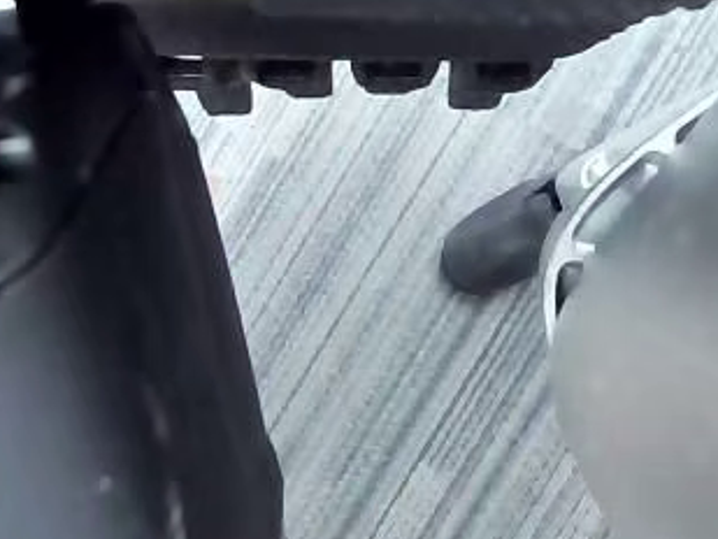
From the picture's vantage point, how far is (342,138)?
57.8 centimetres

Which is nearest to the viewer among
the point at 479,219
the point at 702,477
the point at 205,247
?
the point at 205,247

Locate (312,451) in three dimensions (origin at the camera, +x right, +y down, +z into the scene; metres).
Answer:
(-0.038, 0.148, 0.576)

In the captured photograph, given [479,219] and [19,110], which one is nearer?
[19,110]

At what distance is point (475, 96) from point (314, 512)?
517 millimetres

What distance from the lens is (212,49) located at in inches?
3.26

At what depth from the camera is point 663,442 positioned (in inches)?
4.59

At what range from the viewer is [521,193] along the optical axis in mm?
536

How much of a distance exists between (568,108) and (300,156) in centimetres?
21.5

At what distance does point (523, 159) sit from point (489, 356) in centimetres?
15.6

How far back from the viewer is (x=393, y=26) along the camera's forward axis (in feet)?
0.268

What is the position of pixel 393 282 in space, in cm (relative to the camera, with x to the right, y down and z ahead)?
(2.8, 1.0, 56.9)

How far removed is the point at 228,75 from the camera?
0.082 m

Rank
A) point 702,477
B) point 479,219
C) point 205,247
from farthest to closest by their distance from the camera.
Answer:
point 479,219 → point 702,477 → point 205,247

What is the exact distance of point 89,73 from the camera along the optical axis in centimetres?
5.4

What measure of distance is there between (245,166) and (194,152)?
52.6 centimetres

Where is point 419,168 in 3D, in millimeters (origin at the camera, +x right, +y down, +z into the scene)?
(48, -82, 567)

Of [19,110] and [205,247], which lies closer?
[19,110]

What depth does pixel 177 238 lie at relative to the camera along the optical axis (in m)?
0.065

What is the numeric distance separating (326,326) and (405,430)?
0.337 feet

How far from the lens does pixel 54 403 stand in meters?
0.051

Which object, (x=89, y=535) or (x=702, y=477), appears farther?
(x=702, y=477)

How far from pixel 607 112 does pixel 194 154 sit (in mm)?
523
